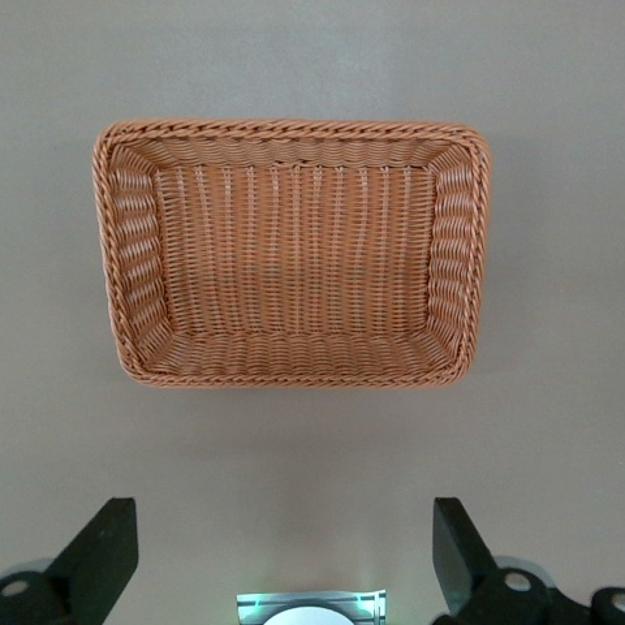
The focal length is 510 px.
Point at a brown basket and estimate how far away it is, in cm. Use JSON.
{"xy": [289, 253], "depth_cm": 51.1}
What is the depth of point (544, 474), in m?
0.600
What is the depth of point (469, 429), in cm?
57.9
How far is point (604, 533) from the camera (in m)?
0.627
